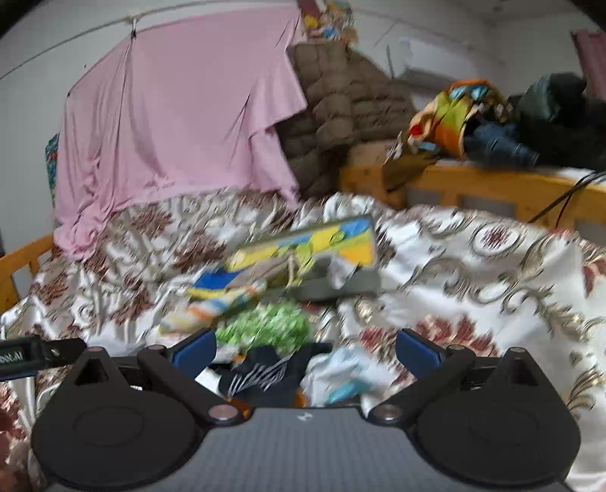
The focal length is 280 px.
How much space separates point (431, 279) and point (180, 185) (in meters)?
0.94

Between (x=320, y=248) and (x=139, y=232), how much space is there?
60.1 centimetres

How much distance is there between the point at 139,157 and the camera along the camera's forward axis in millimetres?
1063

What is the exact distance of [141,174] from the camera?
3.525ft

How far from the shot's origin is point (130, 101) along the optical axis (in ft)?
3.19

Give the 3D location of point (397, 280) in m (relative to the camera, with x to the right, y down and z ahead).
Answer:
(0.152, 0.030, 0.454)

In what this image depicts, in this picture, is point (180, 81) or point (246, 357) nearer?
point (246, 357)

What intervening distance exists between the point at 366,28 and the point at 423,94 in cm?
61.0

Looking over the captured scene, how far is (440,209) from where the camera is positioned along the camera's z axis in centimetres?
44.2

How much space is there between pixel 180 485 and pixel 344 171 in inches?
38.11

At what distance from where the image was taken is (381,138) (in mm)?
889

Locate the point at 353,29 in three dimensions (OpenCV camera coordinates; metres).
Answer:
(0.295, -1.455, 1.281)

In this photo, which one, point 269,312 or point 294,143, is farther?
point 294,143

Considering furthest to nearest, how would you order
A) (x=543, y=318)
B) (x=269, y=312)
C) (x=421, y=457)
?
(x=269, y=312) → (x=543, y=318) → (x=421, y=457)

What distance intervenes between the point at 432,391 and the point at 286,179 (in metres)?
0.99

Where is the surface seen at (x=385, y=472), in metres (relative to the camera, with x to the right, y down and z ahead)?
(0.014, 0.037, 0.038)

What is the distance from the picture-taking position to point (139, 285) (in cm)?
58.1

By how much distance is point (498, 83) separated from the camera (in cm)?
180.8

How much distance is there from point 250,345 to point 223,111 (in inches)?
47.13

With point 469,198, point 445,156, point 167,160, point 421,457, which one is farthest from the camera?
point 167,160

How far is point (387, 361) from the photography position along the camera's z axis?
301mm

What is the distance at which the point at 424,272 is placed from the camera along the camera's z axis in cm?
42.1

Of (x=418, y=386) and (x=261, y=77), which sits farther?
(x=261, y=77)
